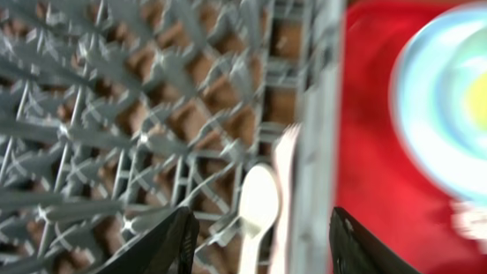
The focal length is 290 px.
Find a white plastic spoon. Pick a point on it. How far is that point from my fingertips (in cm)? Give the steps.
Where the fingertips would meet: pixel (260, 221), depth ≈ 9.5 cm
White plastic spoon: pixel (259, 203), depth ≈ 22.0 cm
Forward = object depth - fingertip depth = 22.0 - 9.5 = 12.5 cm
Right of the fingertips ≈ -0.2 cm
Down from the fingertips ≈ 3.0 cm
Straight-line distance = √(forward² + right² + down²) = √(12.5² + (-0.2)² + 3.0²) = 12.9 cm
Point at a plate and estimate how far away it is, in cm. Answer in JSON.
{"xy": [479, 166], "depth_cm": 24.8}
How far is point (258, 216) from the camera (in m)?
0.218
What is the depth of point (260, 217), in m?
0.217
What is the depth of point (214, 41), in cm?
27.4
